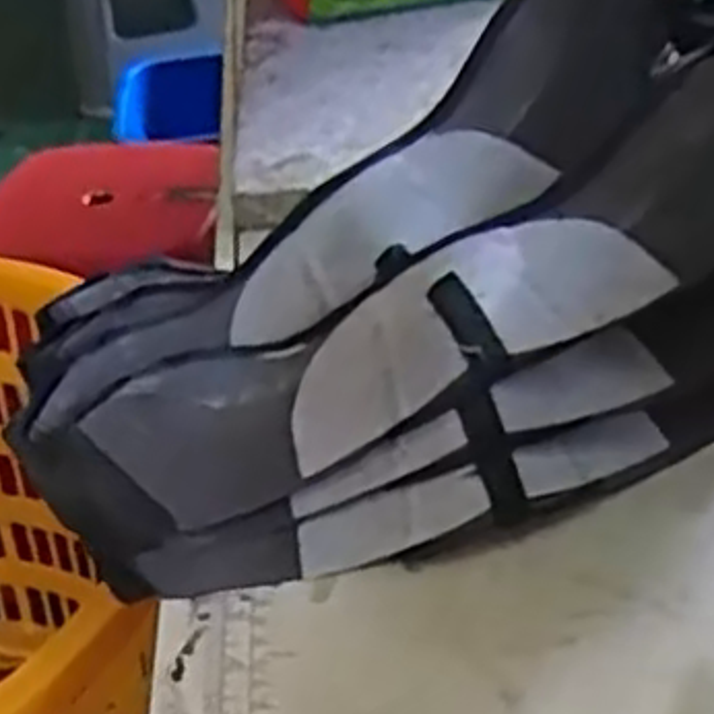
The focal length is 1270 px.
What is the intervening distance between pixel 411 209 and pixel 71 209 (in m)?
1.121

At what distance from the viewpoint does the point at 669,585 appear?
45.5cm

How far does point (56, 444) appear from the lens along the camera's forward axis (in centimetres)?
51.9

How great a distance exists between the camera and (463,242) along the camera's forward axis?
1.618ft

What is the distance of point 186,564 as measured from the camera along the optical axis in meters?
0.498

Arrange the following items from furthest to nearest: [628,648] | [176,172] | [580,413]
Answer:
1. [176,172]
2. [580,413]
3. [628,648]

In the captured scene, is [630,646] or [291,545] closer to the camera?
[630,646]

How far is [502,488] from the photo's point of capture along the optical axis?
47.4 cm

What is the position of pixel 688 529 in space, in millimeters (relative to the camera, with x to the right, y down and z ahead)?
(125, 65, 475)

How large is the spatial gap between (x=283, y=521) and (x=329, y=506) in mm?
19

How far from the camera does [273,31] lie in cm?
102.7

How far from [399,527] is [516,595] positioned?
0.169 ft

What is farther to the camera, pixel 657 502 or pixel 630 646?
pixel 657 502

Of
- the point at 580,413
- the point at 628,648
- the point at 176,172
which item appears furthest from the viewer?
the point at 176,172

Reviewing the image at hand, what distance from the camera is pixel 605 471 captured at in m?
0.492

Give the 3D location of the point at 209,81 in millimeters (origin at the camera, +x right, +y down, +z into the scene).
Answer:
(-199, -370, 1756)

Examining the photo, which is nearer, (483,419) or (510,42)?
(483,419)

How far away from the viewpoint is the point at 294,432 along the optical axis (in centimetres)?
49.6

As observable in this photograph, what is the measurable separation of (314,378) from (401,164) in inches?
4.11

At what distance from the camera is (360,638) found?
1.499 feet

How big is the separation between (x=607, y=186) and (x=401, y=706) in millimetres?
206

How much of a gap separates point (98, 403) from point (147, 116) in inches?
56.32

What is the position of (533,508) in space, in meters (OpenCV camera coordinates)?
(0.067, 0.057, 0.478)
